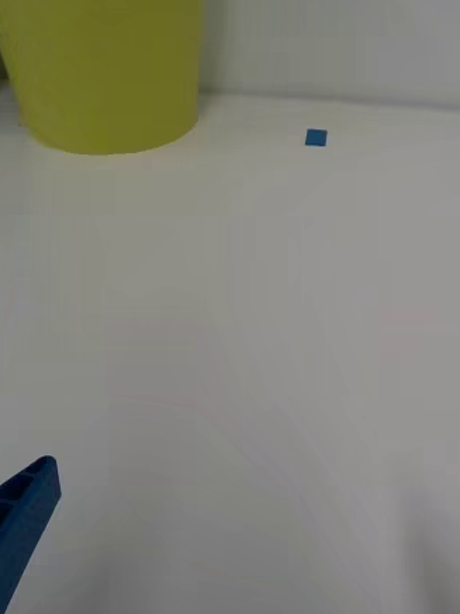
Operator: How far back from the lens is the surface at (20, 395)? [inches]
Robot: 10.5
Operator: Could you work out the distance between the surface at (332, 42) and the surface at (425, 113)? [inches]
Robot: 4.7
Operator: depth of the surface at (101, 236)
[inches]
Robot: 14.7
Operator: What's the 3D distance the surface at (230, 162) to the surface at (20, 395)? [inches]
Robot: 10.9
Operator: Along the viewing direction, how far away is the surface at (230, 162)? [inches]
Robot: 18.4
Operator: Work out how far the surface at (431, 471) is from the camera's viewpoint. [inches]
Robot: 9.2
